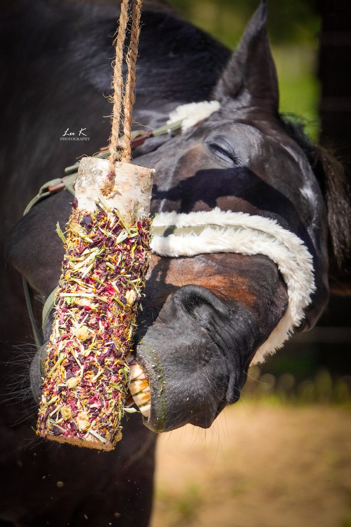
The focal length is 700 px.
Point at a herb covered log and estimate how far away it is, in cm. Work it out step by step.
Pixel: (96, 307)
Edges: (79, 444), (119, 163)
Span in the image = sqrt((119 - 79)**2 + (444 - 163)**2) = 284 px
Real span ~ 31.3 cm
Depth = focal length * real span / span in the image = 700 * 31.3 / 284 = 77.1 cm
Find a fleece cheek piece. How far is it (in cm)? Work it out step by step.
Pixel: (247, 244)
Edges: (162, 212), (310, 298)
Span in the image = sqrt((310 - 162)**2 + (298 - 212)**2) = 171 px
Real span ~ 23.7 cm
Depth = focal length * real span / span in the image = 700 * 23.7 / 171 = 97.0 cm
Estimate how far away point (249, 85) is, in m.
1.22
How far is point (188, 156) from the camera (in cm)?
107.4
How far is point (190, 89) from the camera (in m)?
1.41
